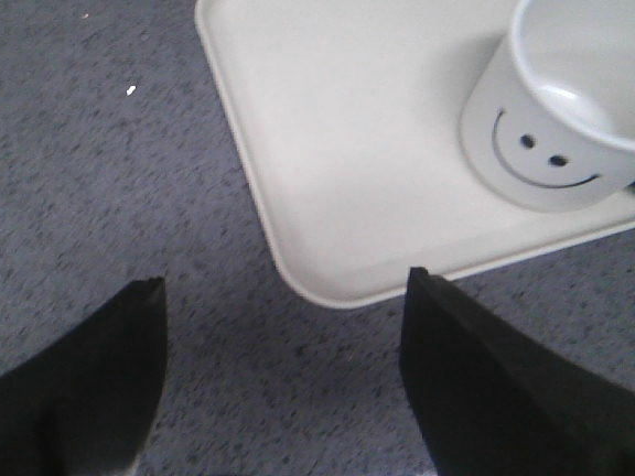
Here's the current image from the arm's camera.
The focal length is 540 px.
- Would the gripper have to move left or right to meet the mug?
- right
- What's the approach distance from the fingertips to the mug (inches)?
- around 5 in
